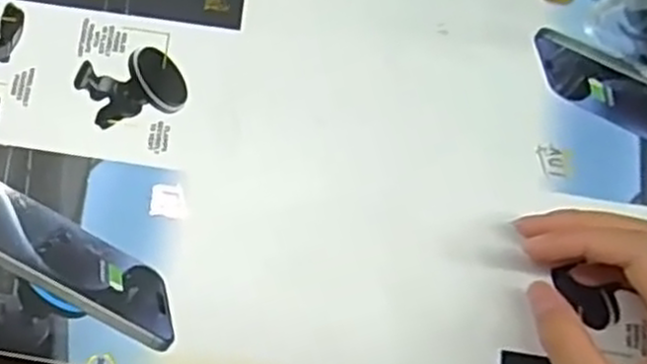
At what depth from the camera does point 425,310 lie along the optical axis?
38.4 centimetres

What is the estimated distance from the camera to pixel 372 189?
39.0 centimetres

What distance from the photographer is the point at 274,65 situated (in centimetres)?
38.7

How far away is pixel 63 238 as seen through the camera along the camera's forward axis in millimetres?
351

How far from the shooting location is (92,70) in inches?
14.41

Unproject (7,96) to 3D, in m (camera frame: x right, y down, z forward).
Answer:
(-0.158, -0.042, 0.355)

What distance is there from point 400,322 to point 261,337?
0.066 metres

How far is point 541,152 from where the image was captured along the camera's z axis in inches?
15.95

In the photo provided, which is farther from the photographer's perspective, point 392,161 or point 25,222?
point 392,161

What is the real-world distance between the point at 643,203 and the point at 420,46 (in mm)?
129

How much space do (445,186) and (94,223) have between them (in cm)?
17.4

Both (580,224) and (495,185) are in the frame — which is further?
(495,185)

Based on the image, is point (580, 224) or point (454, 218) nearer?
point (580, 224)

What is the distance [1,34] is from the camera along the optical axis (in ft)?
1.181

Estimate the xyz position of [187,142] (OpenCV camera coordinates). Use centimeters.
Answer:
(-6.7, -1.9, 37.0)

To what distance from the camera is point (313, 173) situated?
38.6 cm

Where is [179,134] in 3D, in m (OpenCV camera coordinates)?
(-0.071, -0.023, 0.369)

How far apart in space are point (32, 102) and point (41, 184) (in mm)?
43

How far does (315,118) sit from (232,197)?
0.059m

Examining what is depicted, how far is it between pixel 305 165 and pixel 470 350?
4.46 inches

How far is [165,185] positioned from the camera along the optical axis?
0.363 metres
